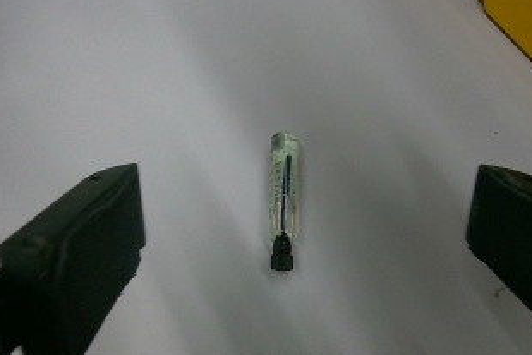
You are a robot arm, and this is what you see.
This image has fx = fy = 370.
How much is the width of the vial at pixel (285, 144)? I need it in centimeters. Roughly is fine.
about 1 centimeter

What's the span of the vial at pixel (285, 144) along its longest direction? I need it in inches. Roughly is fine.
about 2 inches

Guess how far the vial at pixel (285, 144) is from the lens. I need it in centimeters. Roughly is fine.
about 15 centimeters

